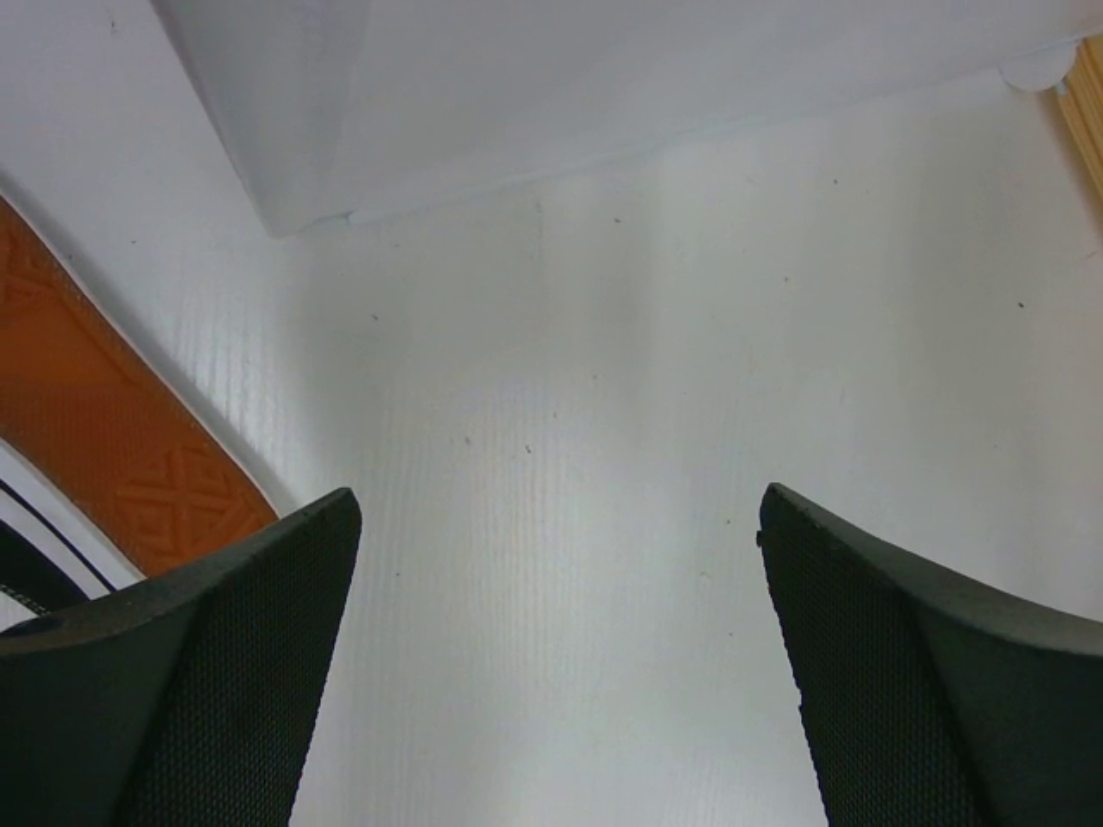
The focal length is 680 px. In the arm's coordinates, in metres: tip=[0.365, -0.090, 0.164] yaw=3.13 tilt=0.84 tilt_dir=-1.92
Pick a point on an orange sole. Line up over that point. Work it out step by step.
Orange sole: at (87, 409)
Going straight down, the gripper lands at: (436, 428)
Gap right in the image: about -0.118 m
Gap up in the image: about 0.016 m
Image right, in the arm's axes = (cos(yaw), sin(yaw)) = (cos(3.13), sin(3.13)) = (-1.000, 0.012)
Image up, in the arm's axes = (-sin(yaw), cos(yaw)) = (-0.012, -1.000)
Move = gap right * image right + gap up * image up = -0.118 * (-1.000, 0.012) + 0.016 * (-0.012, -1.000) = (0.118, -0.017) m
Goal = tip + move = (0.365, -0.090) + (0.118, -0.017) = (0.483, -0.107) m
Distance to move = sqrt(0.118^2 + (-0.017)^2) = 0.119 m
Lined up already (within 0.02 m)? 0.119 >= 0.02, so no
